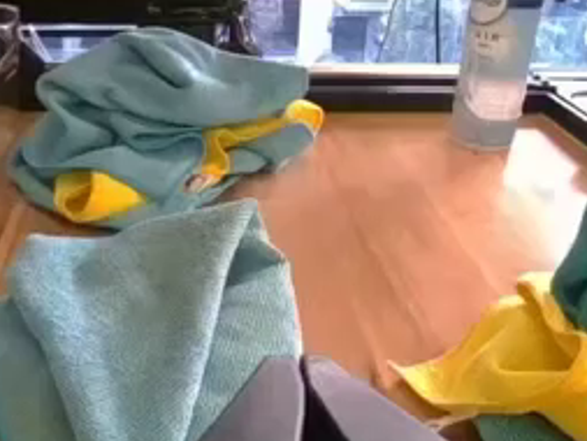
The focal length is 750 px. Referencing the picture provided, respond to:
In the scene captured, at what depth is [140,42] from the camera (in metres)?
0.545

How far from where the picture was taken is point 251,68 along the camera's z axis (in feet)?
1.912

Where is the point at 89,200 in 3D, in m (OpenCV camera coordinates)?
(-0.137, -0.013, 0.495)

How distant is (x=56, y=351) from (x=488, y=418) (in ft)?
0.608

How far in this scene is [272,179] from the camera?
60.6cm

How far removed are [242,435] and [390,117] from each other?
70.8 centimetres

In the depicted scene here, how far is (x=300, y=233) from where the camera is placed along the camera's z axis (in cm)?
52.3

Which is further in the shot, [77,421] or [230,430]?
[77,421]

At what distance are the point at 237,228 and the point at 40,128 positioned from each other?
10.50 inches

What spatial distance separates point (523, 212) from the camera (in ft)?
1.894

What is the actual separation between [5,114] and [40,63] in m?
0.059

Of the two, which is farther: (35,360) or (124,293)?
(124,293)

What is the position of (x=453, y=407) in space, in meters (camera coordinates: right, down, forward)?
(0.071, 0.084, 0.340)

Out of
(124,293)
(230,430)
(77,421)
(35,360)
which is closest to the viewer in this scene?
(230,430)

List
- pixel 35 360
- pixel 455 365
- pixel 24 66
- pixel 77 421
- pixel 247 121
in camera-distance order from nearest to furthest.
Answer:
pixel 77 421
pixel 35 360
pixel 455 365
pixel 247 121
pixel 24 66

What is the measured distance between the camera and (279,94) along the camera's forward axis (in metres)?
0.584

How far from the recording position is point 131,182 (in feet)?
1.673

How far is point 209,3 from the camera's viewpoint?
27.71 inches

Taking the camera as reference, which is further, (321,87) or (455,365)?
(321,87)

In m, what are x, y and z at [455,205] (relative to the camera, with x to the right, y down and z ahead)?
(0.121, -0.011, 0.584)

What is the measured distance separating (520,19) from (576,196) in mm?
154

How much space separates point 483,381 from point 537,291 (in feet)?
0.217

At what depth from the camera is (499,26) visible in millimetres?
647
